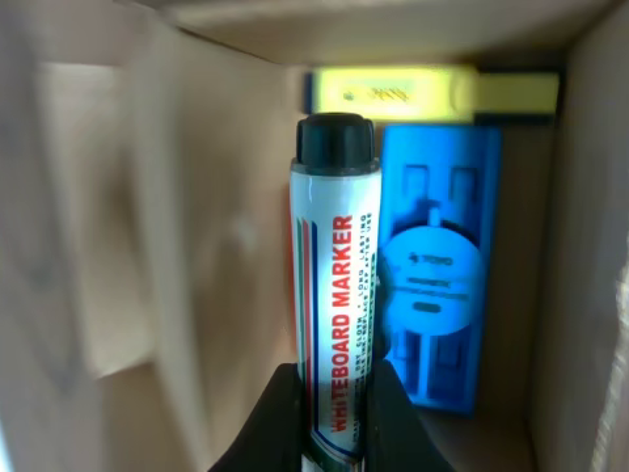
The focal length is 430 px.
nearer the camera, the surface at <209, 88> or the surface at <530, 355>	the surface at <209, 88>
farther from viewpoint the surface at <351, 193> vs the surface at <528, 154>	the surface at <528, 154>
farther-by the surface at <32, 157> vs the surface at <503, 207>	10.7 cm
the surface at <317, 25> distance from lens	14.3 cm
